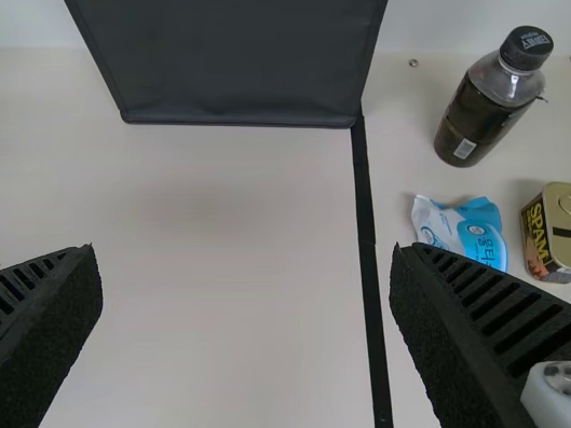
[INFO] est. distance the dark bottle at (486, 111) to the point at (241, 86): 261 mm
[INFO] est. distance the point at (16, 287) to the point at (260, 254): 376 mm
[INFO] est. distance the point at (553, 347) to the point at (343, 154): 461 mm
